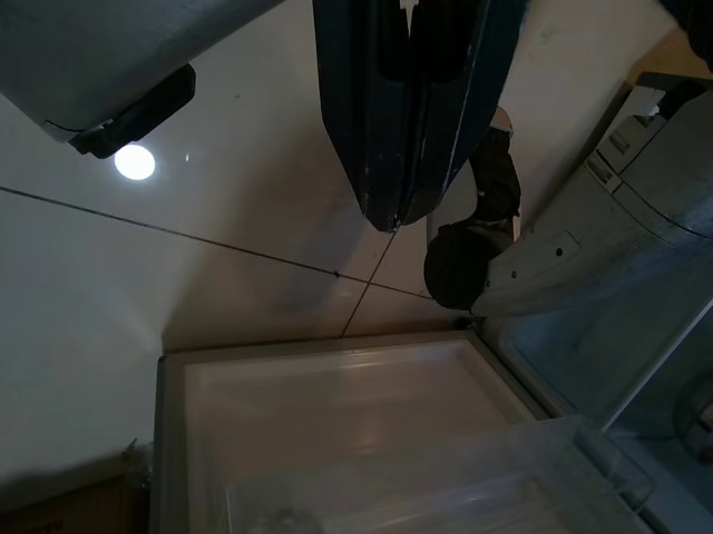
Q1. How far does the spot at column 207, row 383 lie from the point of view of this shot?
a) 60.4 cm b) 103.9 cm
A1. a)

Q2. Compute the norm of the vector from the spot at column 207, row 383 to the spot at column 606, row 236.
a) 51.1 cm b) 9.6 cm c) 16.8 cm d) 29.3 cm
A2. a)

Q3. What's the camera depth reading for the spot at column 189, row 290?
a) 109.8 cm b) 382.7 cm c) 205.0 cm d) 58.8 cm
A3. d)

